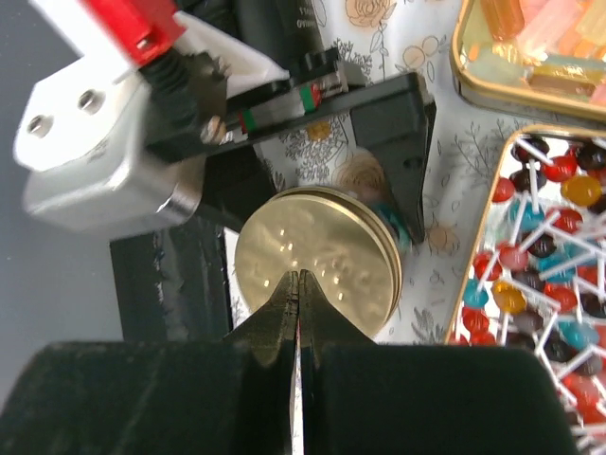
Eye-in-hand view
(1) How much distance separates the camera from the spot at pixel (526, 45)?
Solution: Approx. 17.3 centimetres.
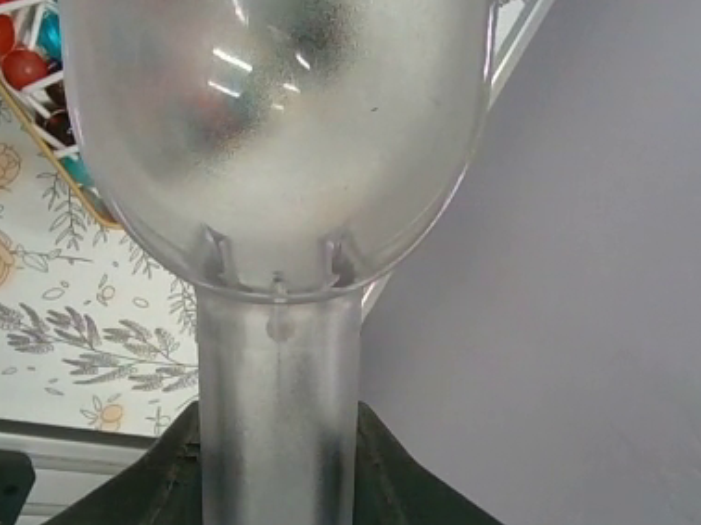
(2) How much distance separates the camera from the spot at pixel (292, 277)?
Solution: Approx. 10.1 centimetres.
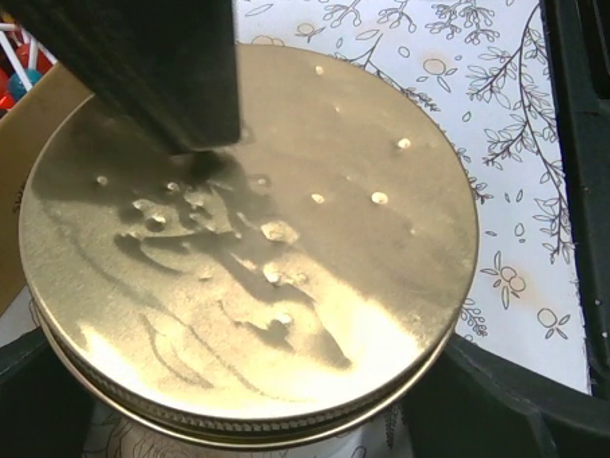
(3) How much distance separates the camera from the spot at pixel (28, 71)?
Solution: Approx. 17.8 centimetres.
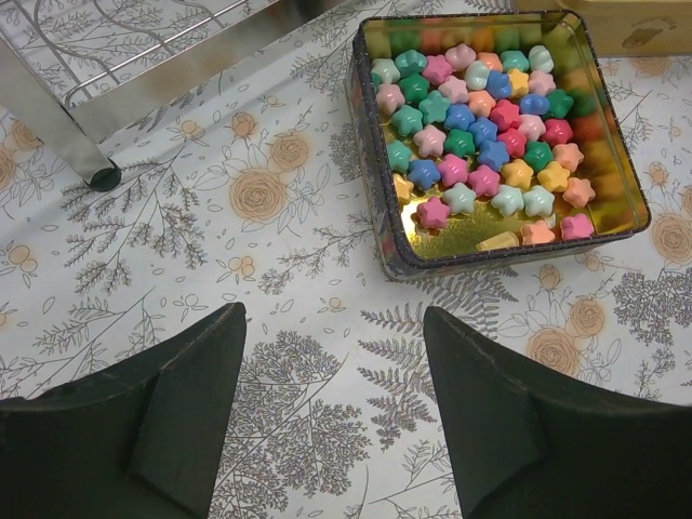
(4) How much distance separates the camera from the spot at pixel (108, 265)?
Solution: Approx. 27.5 centimetres.
